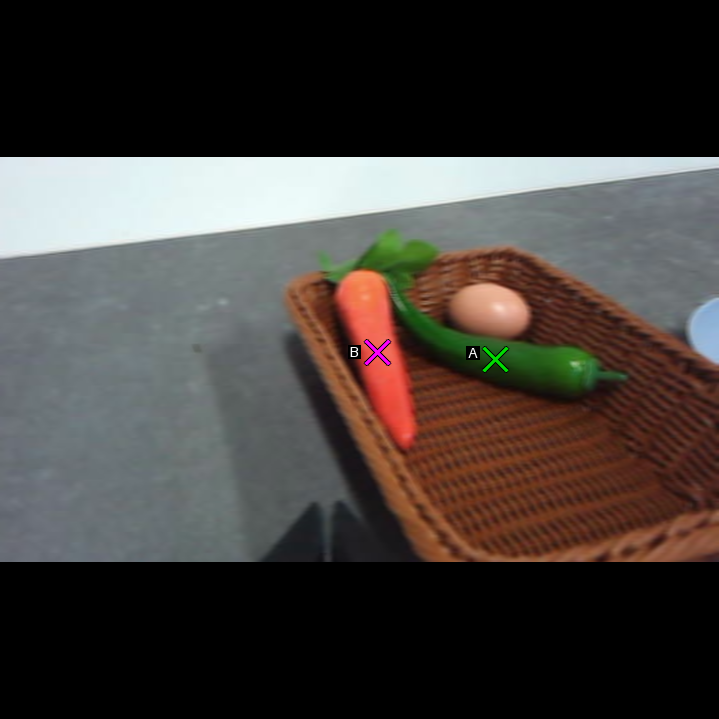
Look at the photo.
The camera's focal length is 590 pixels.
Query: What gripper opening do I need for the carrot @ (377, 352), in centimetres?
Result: Maybe 3.0 centimetres.
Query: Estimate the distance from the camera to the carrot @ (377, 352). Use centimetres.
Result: About 36.8 centimetres.
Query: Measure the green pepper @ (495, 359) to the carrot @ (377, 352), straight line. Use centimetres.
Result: About 7.8 centimetres apart.
